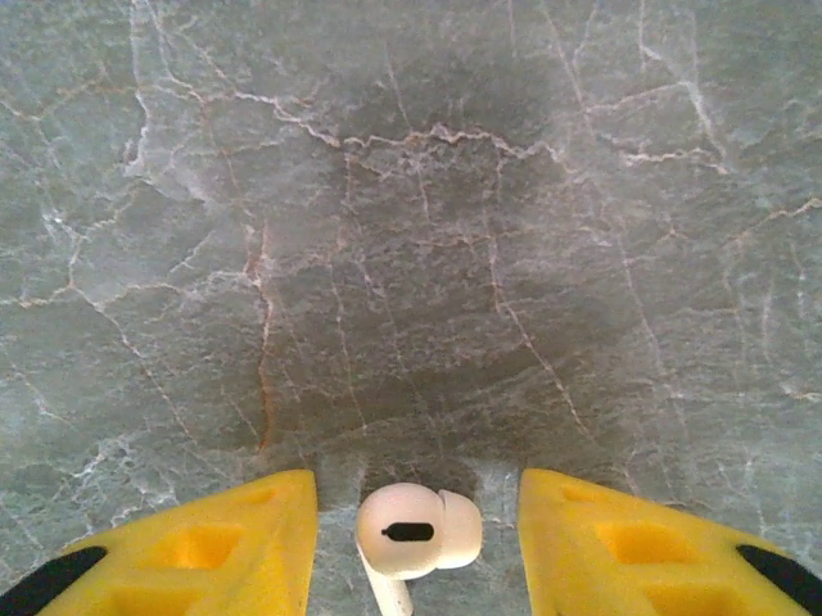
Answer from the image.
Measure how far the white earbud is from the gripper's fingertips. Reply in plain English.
The fingertips are 0.9 cm from the white earbud.

